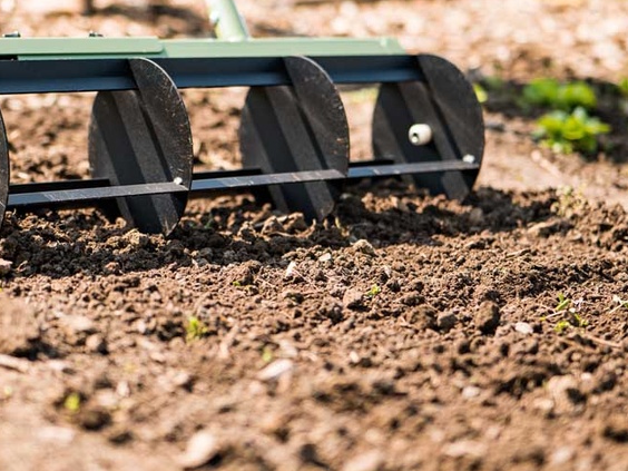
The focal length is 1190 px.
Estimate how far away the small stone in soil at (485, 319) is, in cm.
254.7
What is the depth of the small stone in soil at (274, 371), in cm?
224.2
